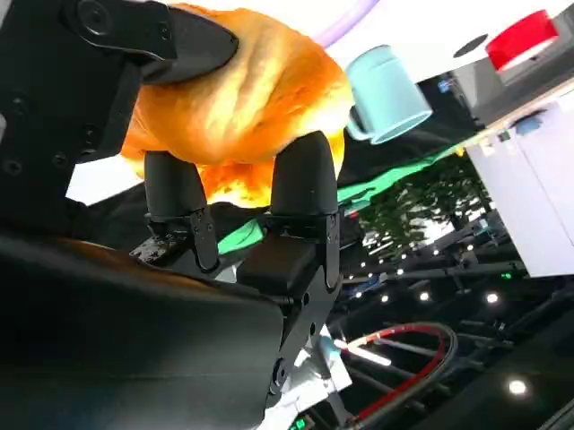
Q: distance between the surface at (x=493, y=75) and the surface at (x=513, y=123) (centimetres)? 31cm
Determine whether the surface at (x=427, y=217) or the surface at (x=489, y=406) is closer to the camera. the surface at (x=489, y=406)
Tell me if the surface at (x=493, y=75) is beyond 400cm from the camera. nope
How far into the scene is the surface at (x=558, y=109), counting from the camera (centimetres)? 187cm
Which has the lower depth value, the surface at (x=109, y=219) or the surface at (x=557, y=147)? the surface at (x=109, y=219)
Tell me the distance from the camera to the surface at (x=513, y=123). (Unit: centimetres) 198cm
